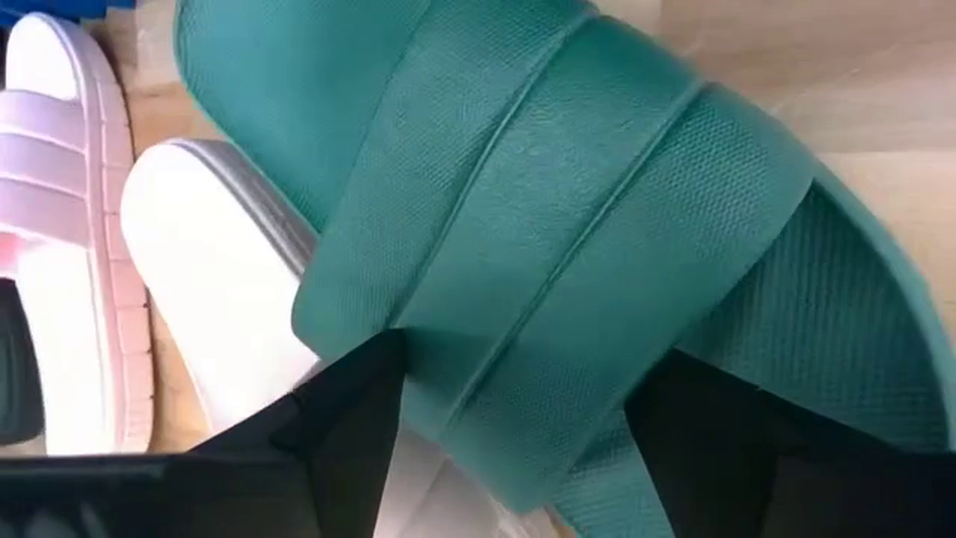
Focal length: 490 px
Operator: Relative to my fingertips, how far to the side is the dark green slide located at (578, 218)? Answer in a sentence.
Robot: The arm's lateral step to align the jaws with the dark green slide located at (578, 218) is 0.8 centimetres to the right.
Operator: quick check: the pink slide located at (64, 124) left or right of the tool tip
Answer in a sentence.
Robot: For alignment with the pink slide located at (64, 124), the direction of travel is left.
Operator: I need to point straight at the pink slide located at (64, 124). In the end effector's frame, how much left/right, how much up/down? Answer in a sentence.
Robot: The alignment correction needed for the pink slide located at (64, 124) in the gripper's frame is 21.1 centimetres to the left and 3.8 centimetres up.
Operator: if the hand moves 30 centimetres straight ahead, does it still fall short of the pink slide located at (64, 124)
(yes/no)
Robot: no
